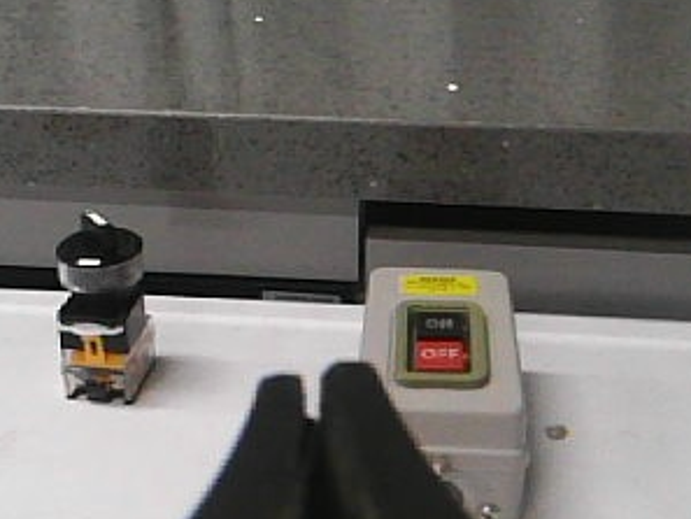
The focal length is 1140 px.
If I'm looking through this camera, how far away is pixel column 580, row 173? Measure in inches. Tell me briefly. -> Looking through the camera, pixel column 580, row 173 is about 19.7 in away.
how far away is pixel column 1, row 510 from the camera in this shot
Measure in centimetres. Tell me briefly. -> The range from the camera to pixel column 1, row 510 is 41.8 cm.
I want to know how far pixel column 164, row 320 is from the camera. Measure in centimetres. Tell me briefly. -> The camera is separated from pixel column 164, row 320 by 53.6 cm.
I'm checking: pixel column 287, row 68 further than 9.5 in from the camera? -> Yep.
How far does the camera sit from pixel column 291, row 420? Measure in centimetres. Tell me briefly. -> The camera sees pixel column 291, row 420 at a depth of 10.0 cm.
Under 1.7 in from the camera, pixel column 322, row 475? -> Nope.
